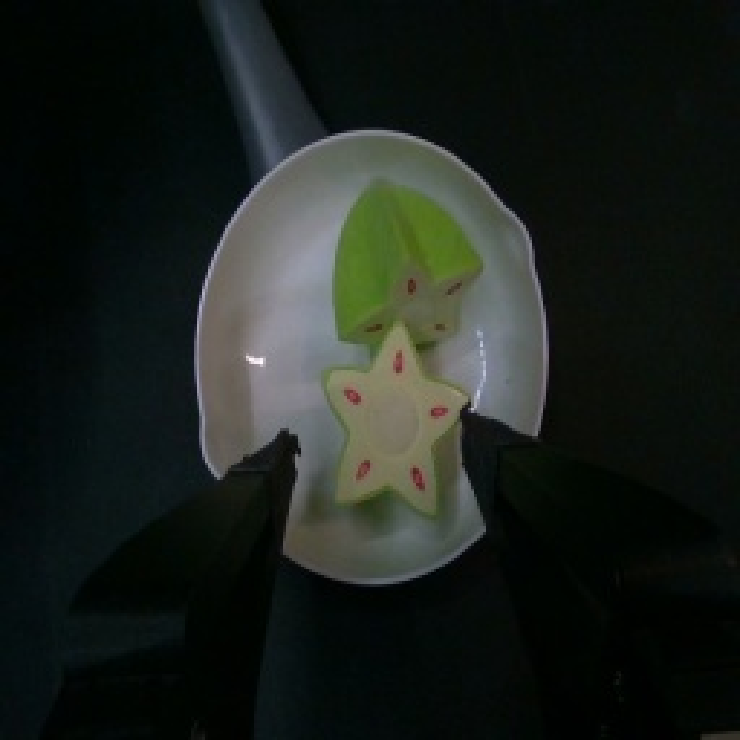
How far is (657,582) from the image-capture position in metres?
0.072

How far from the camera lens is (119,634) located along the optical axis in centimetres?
7.0

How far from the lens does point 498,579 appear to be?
0.529 ft

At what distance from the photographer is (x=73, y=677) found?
2.74 inches

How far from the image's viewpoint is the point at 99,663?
6.9 centimetres

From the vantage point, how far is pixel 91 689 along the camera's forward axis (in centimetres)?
6.9

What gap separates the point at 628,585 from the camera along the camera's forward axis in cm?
7.1

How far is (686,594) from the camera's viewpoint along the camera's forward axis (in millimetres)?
72

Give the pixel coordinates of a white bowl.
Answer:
(244, 316)
